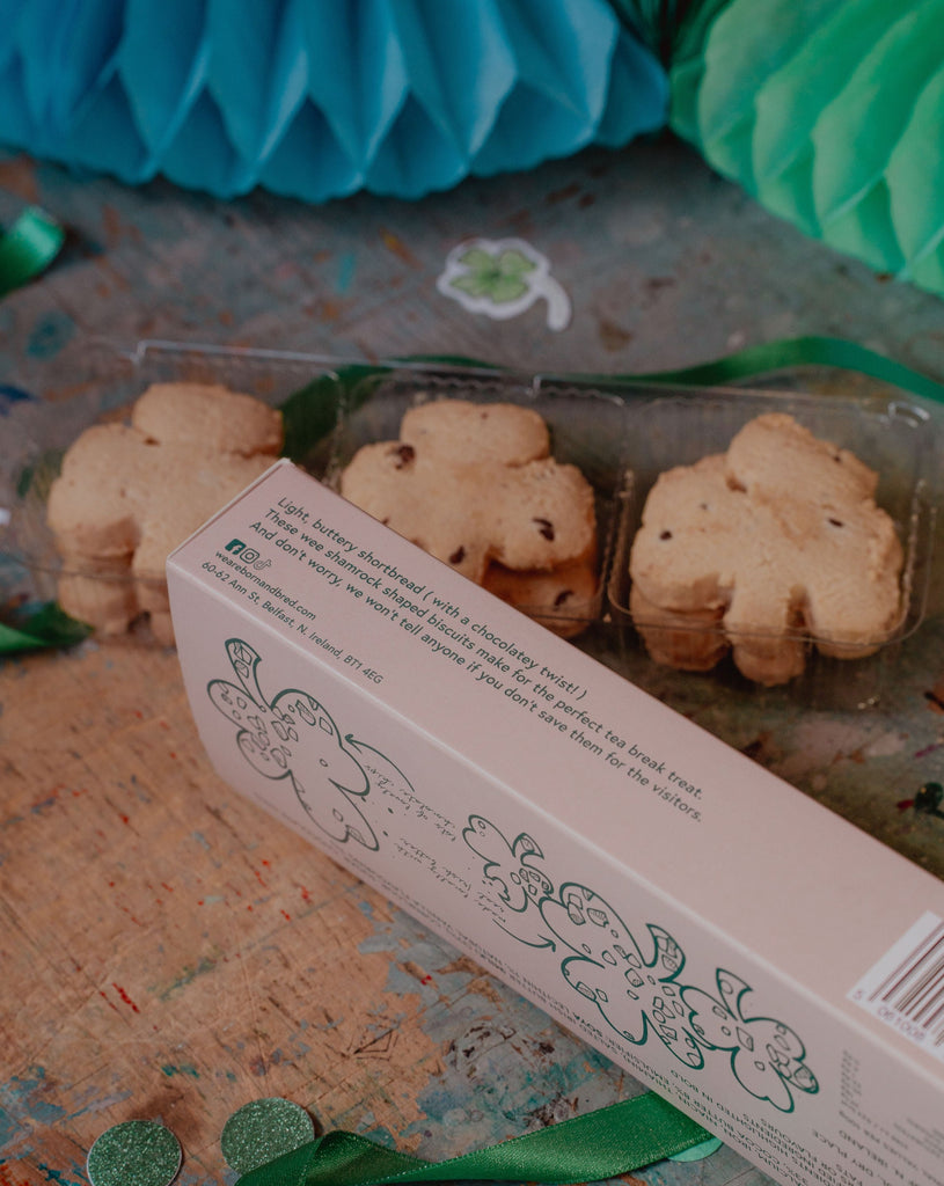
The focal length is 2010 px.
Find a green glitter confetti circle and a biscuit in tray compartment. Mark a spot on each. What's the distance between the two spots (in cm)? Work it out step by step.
Green glitter confetti circle: at (263, 1133), depth ≈ 42.5 cm
Biscuit in tray compartment: at (765, 557), depth ≈ 45.6 cm
Offset across the image ≈ 16.5 cm
Depth offset = 45.6 - 42.5 = 3.1 cm
Total distance = √(offset across the image² + depth offset²) = √(16.5² + 3.1²) = 16.8 cm
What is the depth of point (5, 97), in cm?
55.9
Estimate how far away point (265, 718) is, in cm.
41.9
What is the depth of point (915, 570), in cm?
47.9
